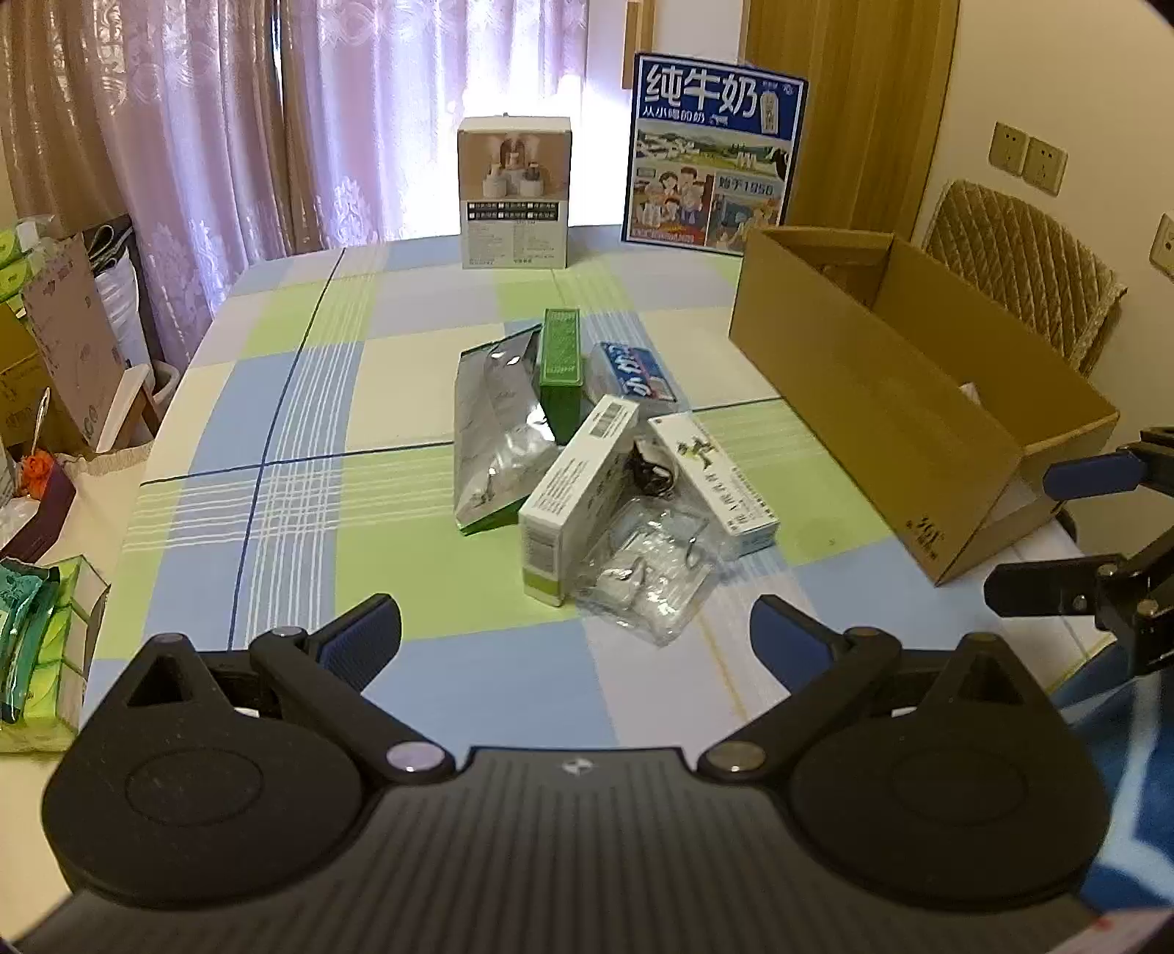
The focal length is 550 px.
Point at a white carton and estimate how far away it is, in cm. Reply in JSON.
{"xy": [564, 511], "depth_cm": 28.2}
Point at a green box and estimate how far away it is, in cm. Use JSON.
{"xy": [560, 362], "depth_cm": 41.0}
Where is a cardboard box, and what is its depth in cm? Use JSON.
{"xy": [866, 332], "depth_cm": 35.5}
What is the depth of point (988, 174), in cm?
70.8
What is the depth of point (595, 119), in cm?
128.8
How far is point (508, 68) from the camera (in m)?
1.195
